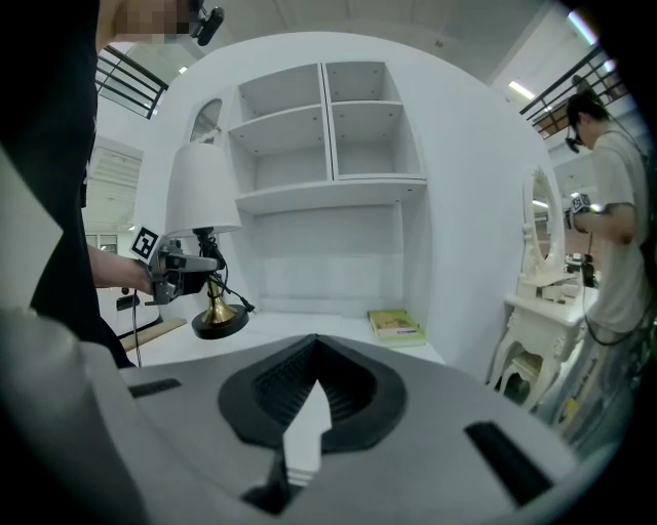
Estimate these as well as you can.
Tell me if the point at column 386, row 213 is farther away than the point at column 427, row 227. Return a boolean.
true
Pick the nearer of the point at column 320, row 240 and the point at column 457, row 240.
The point at column 457, row 240 is nearer.
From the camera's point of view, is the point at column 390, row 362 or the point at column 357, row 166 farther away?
The point at column 357, row 166, it's more distant.
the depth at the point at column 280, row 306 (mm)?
Maybe 726 millimetres.
